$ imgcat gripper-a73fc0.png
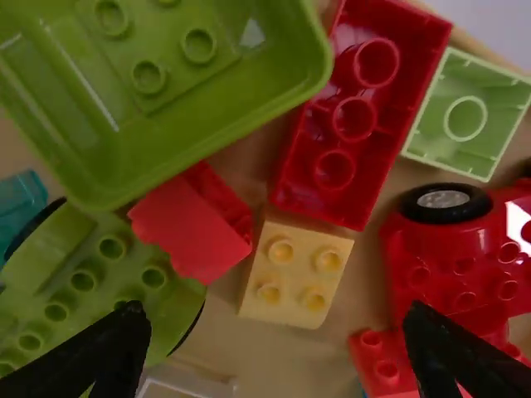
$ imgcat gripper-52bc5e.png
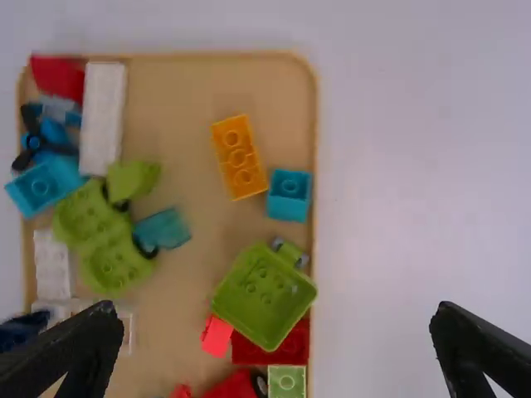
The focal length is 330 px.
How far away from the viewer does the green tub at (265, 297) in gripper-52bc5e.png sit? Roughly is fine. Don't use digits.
Twenty-six centimetres.
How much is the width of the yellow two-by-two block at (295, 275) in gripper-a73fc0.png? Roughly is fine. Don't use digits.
Three centimetres.
